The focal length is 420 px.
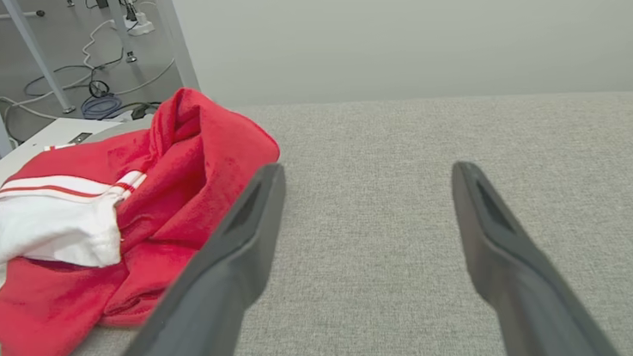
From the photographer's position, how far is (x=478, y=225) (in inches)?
3.22

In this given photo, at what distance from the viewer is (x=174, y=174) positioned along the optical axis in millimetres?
262

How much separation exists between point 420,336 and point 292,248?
0.338ft

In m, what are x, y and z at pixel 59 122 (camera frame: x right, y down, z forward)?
(-0.536, -0.117, 0.904)

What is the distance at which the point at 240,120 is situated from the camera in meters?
0.279

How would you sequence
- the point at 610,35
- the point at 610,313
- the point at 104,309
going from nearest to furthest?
the point at 610,313, the point at 104,309, the point at 610,35

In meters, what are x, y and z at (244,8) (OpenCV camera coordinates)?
(-0.109, -0.259, 0.629)

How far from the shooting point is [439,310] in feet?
0.794

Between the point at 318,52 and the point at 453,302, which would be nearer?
the point at 453,302

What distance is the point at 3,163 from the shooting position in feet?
2.617

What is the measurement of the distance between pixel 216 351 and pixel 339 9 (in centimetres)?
60.6

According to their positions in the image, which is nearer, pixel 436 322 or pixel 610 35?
pixel 436 322

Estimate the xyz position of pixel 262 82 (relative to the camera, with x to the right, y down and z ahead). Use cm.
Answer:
(-9.1, -16.4, 71.4)

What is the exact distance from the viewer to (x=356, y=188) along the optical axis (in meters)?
0.329

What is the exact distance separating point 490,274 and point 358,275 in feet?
0.639

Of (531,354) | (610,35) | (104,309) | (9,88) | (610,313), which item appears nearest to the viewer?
(531,354)

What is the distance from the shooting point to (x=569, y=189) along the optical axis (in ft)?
0.973

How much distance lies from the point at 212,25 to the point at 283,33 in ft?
0.369

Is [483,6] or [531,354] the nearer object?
[531,354]

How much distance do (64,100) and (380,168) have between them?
4.058ft

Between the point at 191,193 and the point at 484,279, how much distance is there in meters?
0.221

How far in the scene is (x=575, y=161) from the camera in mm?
320

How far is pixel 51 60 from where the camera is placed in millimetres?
1637
